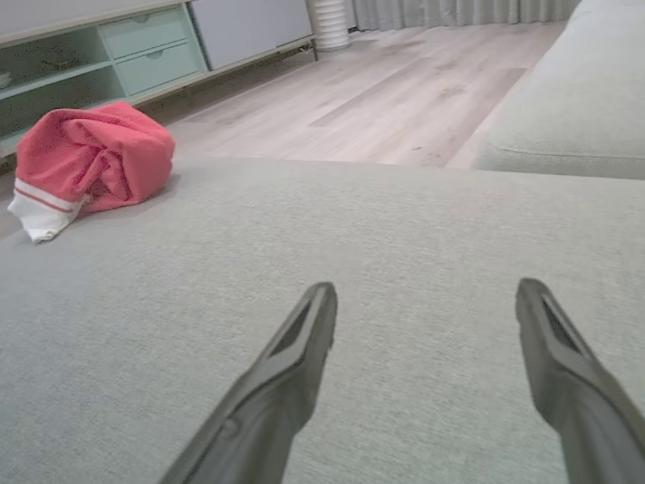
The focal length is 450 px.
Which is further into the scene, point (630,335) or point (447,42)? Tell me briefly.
I think point (447,42).
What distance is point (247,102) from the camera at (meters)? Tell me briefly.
Point (247,102) sits about 2.44 m away.
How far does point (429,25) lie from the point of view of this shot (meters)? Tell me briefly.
Depth: 3.65 m.
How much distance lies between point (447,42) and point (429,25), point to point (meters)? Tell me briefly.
Close to 0.80 m.
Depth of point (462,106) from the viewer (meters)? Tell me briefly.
Somewhere near 1.79 m.
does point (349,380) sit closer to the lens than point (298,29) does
Yep.
